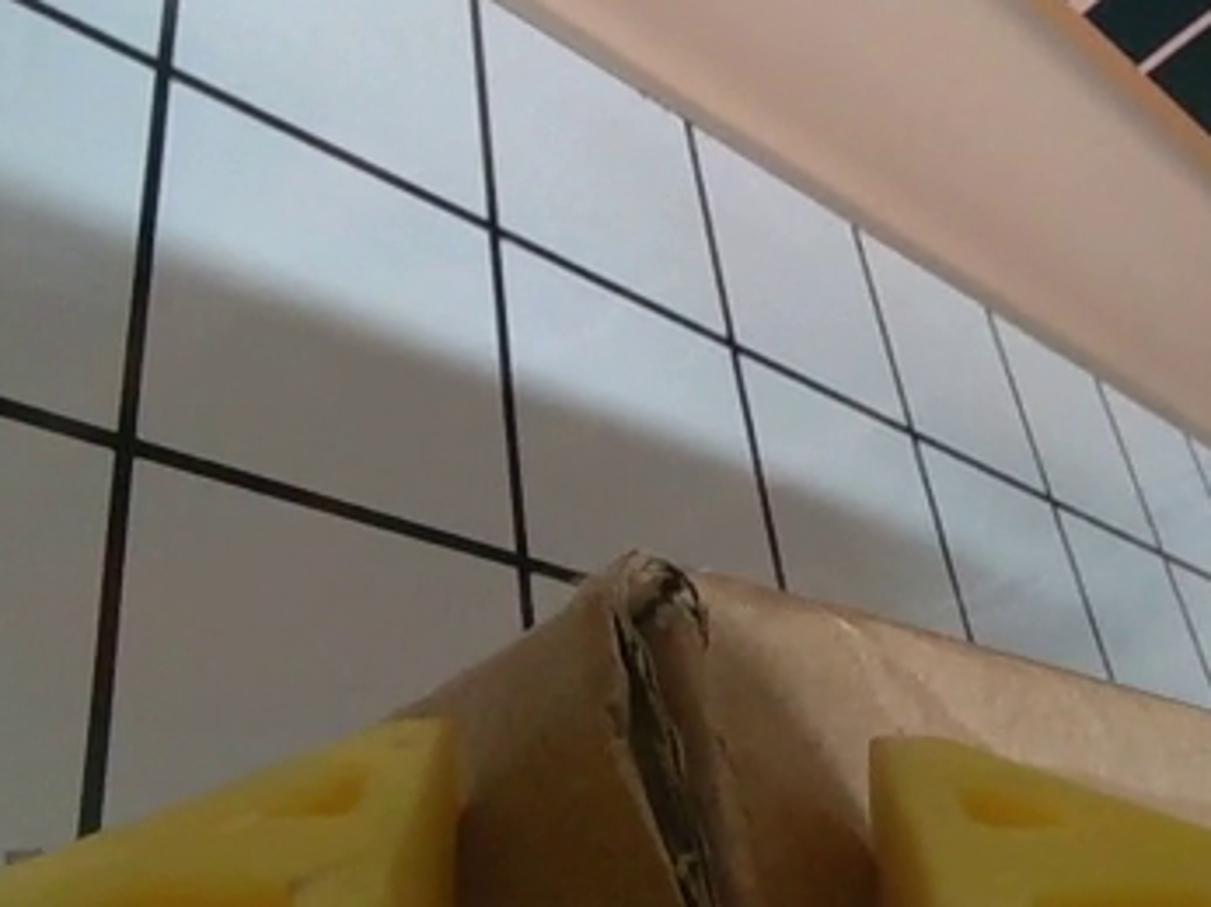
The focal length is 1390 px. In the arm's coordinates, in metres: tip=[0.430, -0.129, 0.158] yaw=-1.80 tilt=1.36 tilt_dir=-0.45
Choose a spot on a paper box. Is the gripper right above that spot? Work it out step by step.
Paper box: pixel (577, 856)
Going straight down, the gripper lands at: (656, 803)
Error right in the picture ≈ -0.010 m
Error up in the picture ≈ -0.007 m
Picture right, in the arm's axes = (cos(yaw), sin(yaw)) = (cos(-1.80), sin(-1.80)) = (-0.227, -0.974)
Picture up, in the arm's axes = (-sin(yaw), cos(yaw)) = (0.974, -0.227)
Move = error right × picture right + error up × picture up = -0.010 × (-0.227, -0.974) + (-0.007) × (0.974, -0.227) = (-0.005, 0.011) m
Goal = tip + move = (0.430, -0.129) + (-0.005, 0.011) = (0.425, -0.118) m
Distance to move = √((-0.005)² + 0.011²) = 0.012 m
Lined up (within 0.02 m)? 0.012 < 0.02, so yes
